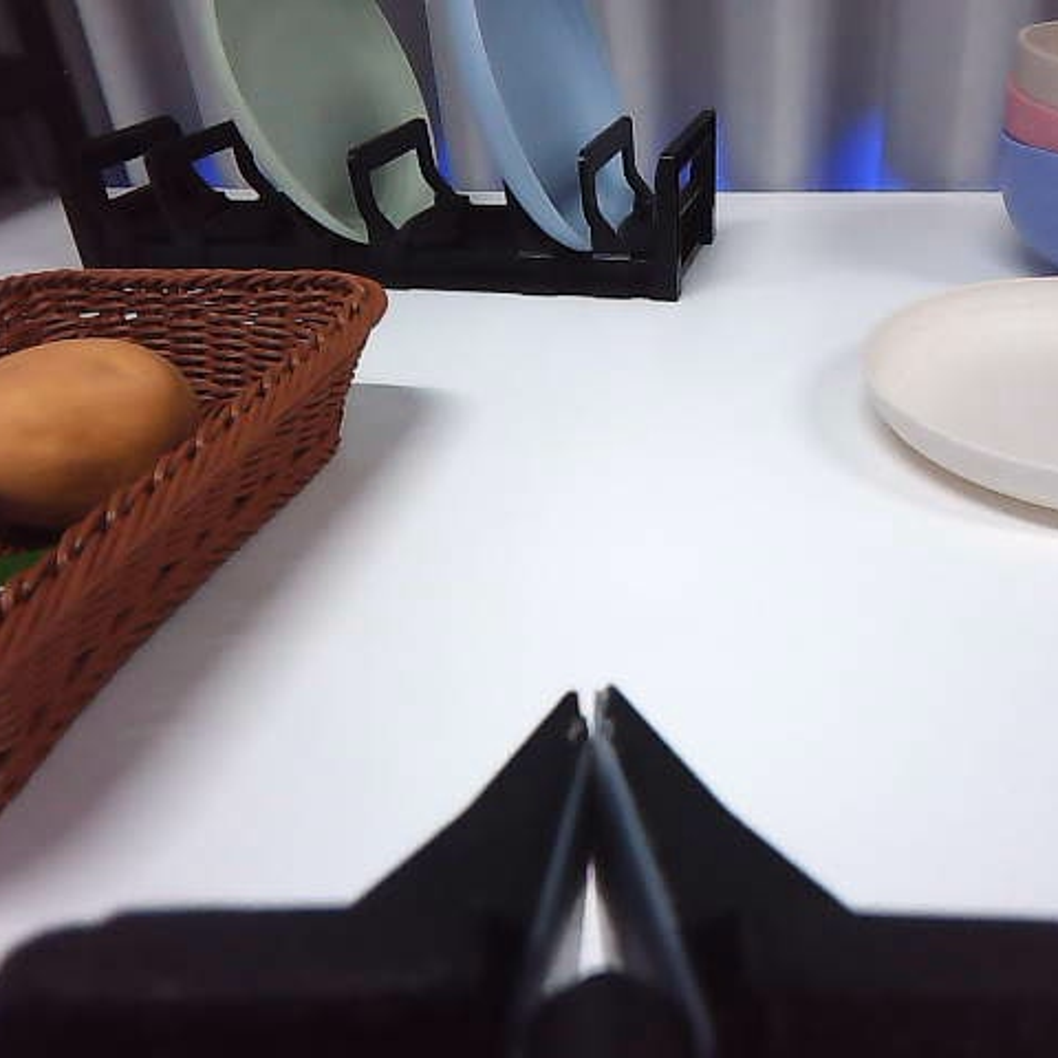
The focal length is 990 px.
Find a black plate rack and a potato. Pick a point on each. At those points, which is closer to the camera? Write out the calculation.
Black plate rack: pixel (175, 221), depth ≈ 62.8 cm
Potato: pixel (58, 424), depth ≈ 32.0 cm
Compare the depths: 32.0 < 62.8
Answer: potato
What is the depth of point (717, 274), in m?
0.589
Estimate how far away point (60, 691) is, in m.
0.275
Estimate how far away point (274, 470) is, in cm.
36.3
